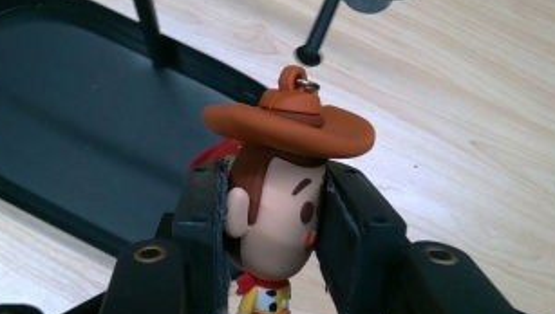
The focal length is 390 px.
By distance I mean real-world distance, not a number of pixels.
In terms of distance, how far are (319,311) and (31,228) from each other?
0.220 metres

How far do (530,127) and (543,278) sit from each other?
0.122 metres

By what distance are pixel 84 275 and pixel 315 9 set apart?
0.278 metres

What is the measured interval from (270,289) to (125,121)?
0.237 m

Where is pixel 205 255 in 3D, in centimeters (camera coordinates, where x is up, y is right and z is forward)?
(-1.9, -1.4, 7.4)

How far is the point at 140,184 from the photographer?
11.23 inches

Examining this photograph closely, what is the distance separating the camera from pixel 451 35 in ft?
1.158

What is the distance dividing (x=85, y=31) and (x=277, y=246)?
288mm

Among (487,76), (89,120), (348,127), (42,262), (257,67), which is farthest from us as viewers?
(487,76)

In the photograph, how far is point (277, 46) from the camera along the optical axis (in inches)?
12.86

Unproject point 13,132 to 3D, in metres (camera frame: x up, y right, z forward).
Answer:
(0.019, -0.199, 0.279)

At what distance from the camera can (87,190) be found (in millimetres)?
279

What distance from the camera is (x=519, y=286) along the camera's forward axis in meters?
0.315

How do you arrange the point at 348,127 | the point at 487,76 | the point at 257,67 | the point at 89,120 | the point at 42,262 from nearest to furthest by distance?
the point at 348,127, the point at 42,262, the point at 89,120, the point at 257,67, the point at 487,76

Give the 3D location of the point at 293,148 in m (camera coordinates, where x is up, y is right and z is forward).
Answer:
(0.002, 0.003, 0.082)

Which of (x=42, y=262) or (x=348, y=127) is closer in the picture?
(x=348, y=127)

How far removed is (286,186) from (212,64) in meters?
0.228

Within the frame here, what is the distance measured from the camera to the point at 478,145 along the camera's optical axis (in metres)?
0.335

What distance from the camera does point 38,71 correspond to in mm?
291

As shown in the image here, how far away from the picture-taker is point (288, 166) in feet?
0.294

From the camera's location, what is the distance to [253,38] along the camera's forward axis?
0.325 metres

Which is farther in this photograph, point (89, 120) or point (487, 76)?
point (487, 76)
